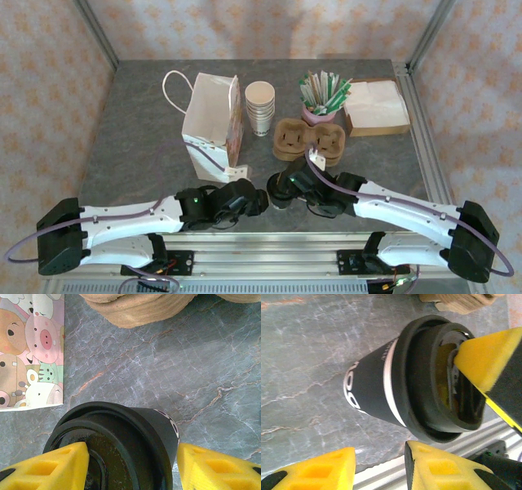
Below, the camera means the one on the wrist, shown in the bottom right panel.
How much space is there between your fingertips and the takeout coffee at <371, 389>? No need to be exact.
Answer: 0.05 m
